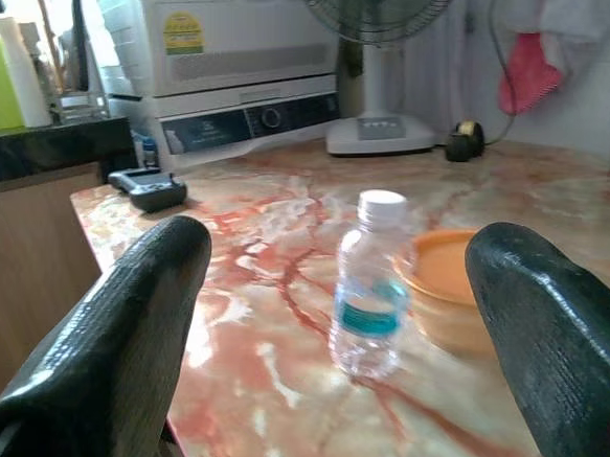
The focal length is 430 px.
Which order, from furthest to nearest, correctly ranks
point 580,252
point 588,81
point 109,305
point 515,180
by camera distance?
point 588,81 → point 515,180 → point 580,252 → point 109,305

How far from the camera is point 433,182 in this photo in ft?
2.278

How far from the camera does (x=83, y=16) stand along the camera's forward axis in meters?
1.005

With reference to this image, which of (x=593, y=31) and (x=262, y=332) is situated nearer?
(x=262, y=332)

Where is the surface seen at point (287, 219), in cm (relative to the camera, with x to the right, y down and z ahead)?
(-2.5, -1.3, 58.7)

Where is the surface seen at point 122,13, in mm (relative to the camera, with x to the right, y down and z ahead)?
(-403, -478, 932)

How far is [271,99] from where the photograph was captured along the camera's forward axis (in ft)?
3.692

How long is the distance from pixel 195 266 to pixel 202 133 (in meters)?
0.981

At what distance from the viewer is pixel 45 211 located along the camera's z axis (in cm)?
96.4

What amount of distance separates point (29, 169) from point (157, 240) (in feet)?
3.355

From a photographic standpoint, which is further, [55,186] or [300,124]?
[300,124]

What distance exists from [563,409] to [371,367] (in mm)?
243

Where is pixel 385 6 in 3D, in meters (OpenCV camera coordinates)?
(0.161, -0.444, 0.840)

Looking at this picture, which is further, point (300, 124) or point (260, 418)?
point (300, 124)

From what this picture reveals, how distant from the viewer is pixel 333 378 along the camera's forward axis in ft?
0.987

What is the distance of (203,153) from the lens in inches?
40.10

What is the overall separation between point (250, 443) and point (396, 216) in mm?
164

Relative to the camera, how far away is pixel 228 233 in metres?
0.558

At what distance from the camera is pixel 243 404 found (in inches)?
11.17

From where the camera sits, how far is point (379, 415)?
0.266 meters

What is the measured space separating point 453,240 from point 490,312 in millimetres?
294

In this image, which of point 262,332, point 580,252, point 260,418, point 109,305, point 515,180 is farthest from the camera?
point 515,180

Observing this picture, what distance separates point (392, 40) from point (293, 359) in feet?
2.463
